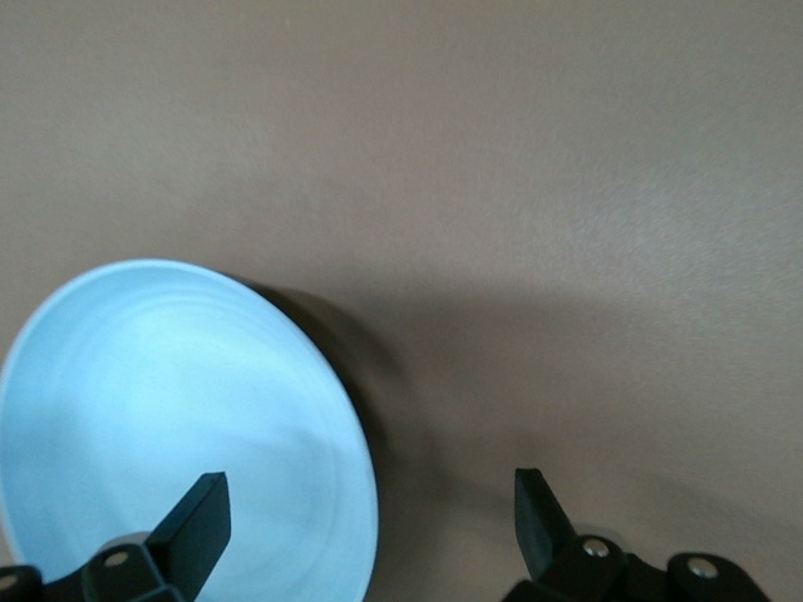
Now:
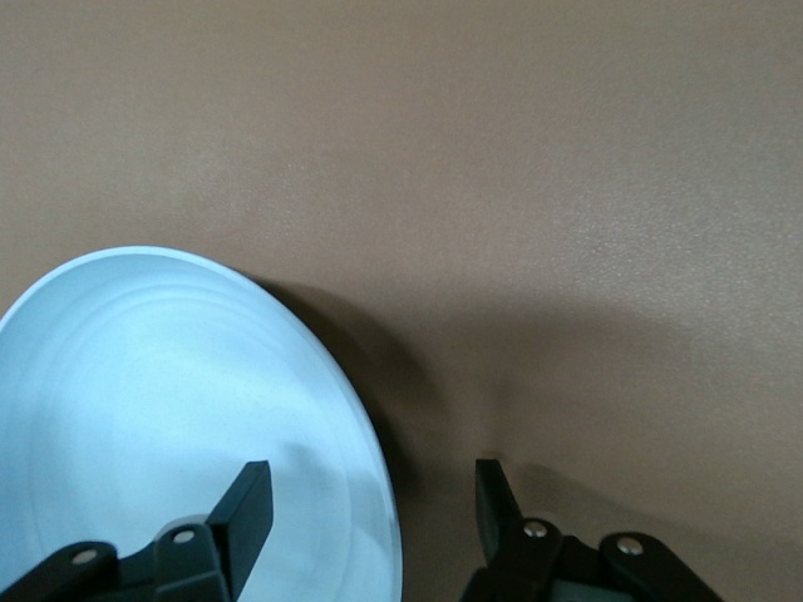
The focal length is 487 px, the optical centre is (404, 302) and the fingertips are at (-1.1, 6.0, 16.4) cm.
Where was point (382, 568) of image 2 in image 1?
[362, 522]
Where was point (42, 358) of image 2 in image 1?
[62, 354]
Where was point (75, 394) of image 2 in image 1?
[93, 384]
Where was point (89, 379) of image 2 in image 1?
[105, 371]
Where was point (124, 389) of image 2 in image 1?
[137, 378]
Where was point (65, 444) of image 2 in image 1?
[84, 427]
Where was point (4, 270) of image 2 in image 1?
[19, 274]
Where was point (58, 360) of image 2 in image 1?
[77, 356]
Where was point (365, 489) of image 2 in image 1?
[347, 457]
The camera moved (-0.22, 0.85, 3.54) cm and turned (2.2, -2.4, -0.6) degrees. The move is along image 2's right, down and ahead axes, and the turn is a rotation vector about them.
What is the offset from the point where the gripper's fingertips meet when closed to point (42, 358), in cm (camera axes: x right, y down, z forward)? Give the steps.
Same point in image 1: (62, 354)
Lens distortion: small
With the camera's turn undone = (62, 354) rotated by (-2.2, 2.4, 0.6) degrees = (90, 368)
Shift in x = 90 − 42 = 48 px
Pixels from centre = 90 − 404 = -314 px
Depth = (focal length × move right − pixels from centre × move ahead) / shift = (487 × (-0.22) − (-314) × 3.54) / 48 = (-107.14 − (-1111.56)) / 48 = 1004.42 / 48 = 20.9 cm
Right of the camera ≈ -15.8 cm
Down from the camera ≈ 2.4 cm
From the fingertips = (right, down, depth) − fingertips = (-15.8, 2.4, 20.9) − (-1.1, 6.0, 16.4) = (-14.7, -3.6, 4.5) cm
Between the fingers? no
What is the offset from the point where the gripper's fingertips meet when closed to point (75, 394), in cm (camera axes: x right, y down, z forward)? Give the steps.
Same point in image 1: (93, 384)
Lens distortion: small
With the camera's turn undone = (93, 384) rotated by (-2.2, 2.4, 0.6) degrees = (118, 398)
Shift in x = 118 − 75 = 43 px
Pixels from centre = 118 − 404 = -286 px
Depth = (focal length × move right − pixels from centre × move ahead) / shift = (487 × (-0.22) − (-286) × 3.54) / 43 = (-107.14 − (-1012.44)) / 43 = 905.3 / 43 = 21.1 cm
Right of the camera ≈ -14.5 cm
Down from the camera ≈ 4.0 cm
From the fingertips = (right, down, depth) − fingertips = (-14.5, 4.0, 21.1) − (-1.1, 6.0, 16.4) = (-13.4, -2.0, 4.7) cm
Between the fingers? no
